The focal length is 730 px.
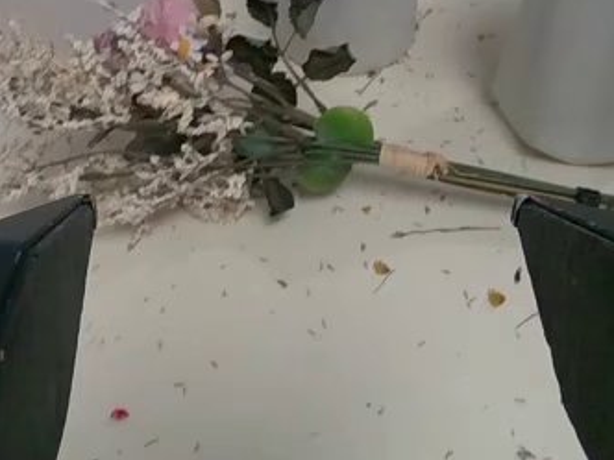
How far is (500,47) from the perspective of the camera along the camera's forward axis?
394 mm

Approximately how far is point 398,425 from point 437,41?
22.1 centimetres

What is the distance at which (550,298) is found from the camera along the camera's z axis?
3.96 inches

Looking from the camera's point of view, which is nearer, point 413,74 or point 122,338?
point 122,338

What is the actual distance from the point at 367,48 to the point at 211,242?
0.133m

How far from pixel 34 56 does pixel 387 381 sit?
191 mm

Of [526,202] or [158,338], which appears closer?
[526,202]

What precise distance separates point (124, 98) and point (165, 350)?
10.4 cm

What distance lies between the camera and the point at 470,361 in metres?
0.286

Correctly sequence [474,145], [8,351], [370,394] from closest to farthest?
[8,351] < [370,394] < [474,145]

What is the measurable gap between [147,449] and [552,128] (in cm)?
21.5

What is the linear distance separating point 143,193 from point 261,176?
0.054m

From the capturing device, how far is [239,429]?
10.89 inches

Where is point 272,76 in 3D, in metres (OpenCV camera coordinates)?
(-0.014, -0.064, 0.303)

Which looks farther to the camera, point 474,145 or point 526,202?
point 474,145

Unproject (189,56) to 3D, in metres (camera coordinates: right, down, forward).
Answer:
(-0.047, -0.069, 0.284)

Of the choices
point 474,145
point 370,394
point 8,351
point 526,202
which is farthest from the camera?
point 474,145

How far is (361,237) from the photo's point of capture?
326 mm

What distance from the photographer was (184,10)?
0.956ft

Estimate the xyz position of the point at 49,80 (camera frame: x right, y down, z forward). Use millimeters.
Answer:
(-104, -60, 282)

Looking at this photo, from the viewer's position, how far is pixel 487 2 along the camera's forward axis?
1.371 ft

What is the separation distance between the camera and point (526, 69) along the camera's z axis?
318mm

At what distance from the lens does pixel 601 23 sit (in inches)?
11.19
